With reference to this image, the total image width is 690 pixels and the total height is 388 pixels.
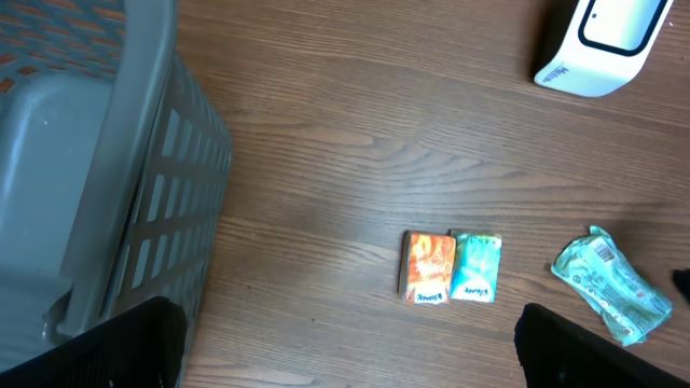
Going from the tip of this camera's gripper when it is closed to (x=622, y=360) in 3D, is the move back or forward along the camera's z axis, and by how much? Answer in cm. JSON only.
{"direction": "back", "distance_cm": 3.1}

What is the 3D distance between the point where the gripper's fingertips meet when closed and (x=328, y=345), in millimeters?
336

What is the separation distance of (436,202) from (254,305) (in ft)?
0.787

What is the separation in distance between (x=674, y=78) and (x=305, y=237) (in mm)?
488

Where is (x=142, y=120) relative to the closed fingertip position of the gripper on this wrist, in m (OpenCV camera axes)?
(-0.068, -0.059, 0.022)

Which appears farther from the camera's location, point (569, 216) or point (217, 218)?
point (569, 216)

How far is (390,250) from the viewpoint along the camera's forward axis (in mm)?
406

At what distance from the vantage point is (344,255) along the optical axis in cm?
40.4

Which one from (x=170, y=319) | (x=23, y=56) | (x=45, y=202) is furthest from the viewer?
(x=45, y=202)

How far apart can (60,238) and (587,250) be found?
58.1 centimetres

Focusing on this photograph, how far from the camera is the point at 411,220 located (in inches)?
16.05

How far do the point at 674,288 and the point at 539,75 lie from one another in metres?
0.305

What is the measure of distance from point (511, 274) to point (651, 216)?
7.40 inches

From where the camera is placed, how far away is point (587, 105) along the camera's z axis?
0.420 m

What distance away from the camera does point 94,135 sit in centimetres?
36.8

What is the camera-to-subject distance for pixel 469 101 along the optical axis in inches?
16.29

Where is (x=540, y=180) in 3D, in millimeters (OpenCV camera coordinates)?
(231, -17, 415)

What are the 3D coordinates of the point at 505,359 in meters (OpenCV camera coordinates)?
(0.187, 0.194, 0.409)

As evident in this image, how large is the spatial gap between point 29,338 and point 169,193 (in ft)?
1.031

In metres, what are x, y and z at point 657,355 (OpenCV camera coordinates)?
(0.372, 0.192, 0.416)

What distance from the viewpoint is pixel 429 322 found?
40.6cm

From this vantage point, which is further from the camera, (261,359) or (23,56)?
(261,359)

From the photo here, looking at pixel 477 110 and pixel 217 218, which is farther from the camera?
pixel 477 110

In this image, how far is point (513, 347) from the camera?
410mm

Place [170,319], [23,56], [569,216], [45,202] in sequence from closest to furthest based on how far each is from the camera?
[170,319] → [23,56] → [45,202] → [569,216]

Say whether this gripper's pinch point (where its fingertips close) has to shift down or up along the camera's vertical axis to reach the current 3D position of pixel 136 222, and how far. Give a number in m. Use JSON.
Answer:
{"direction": "up", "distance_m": 0.021}

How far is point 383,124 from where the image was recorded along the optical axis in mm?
409
